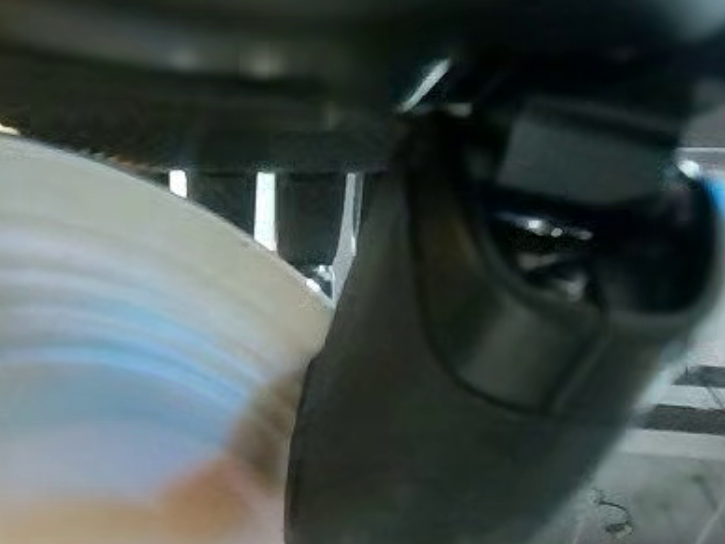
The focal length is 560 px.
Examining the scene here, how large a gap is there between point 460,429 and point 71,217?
0.200 ft

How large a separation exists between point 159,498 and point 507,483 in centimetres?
6.3

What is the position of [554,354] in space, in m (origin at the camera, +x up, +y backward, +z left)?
(-0.007, -0.051, -0.016)

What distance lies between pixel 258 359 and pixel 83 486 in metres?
0.04

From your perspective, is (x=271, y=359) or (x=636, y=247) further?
(x=271, y=359)

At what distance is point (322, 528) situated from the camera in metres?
0.07

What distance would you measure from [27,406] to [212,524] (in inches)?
1.49

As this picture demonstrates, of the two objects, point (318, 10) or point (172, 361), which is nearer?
point (318, 10)

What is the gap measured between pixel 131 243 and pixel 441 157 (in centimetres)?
4.9

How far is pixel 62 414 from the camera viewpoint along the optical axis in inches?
3.53

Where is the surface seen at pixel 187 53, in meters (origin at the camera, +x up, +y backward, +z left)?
(0.019, -0.052, 0.016)

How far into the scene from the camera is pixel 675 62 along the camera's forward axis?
0.06 meters

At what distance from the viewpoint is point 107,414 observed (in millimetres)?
91

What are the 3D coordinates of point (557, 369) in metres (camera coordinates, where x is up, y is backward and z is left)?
(-0.009, -0.052, -0.017)

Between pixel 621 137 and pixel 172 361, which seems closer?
pixel 621 137

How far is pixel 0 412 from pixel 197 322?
0.04 metres

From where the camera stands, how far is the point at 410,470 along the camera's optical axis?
6.2 centimetres

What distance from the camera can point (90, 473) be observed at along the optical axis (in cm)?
9.1

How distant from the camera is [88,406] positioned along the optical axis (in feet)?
0.29

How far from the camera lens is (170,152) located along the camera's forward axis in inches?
2.63

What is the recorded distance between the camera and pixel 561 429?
5.6 centimetres
